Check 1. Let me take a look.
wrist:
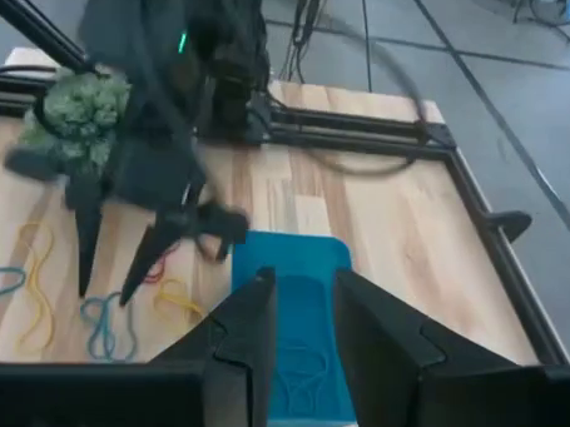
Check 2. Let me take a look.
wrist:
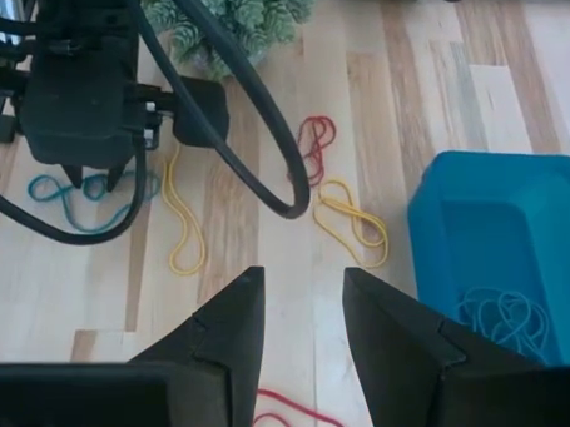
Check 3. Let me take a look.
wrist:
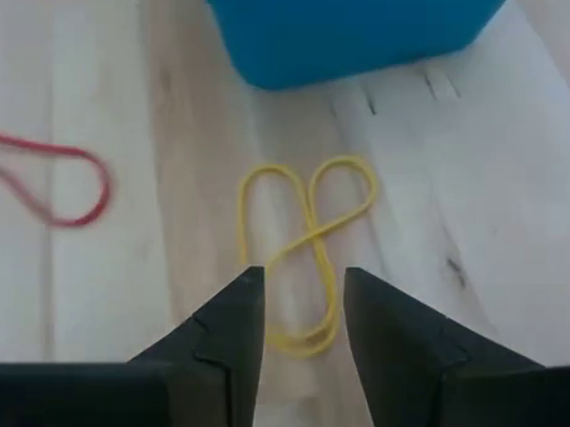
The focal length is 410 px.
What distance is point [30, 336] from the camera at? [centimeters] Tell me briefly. I'd estimate 14.3 centimetres.
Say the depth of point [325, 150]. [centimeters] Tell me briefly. It's about 16.7 centimetres away.
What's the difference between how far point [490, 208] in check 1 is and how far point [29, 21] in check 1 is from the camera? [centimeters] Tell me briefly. That's about 14.2 centimetres.
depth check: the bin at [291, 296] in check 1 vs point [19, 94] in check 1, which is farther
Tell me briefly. It would be point [19, 94] in check 1.
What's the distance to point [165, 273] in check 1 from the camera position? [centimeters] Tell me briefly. The depth is 45.0 centimetres.
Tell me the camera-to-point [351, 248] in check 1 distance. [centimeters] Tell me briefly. 53.3 centimetres or so.
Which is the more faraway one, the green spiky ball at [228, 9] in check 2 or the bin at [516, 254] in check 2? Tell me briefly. That's the bin.
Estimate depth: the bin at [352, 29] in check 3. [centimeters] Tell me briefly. 15.2 centimetres or so.
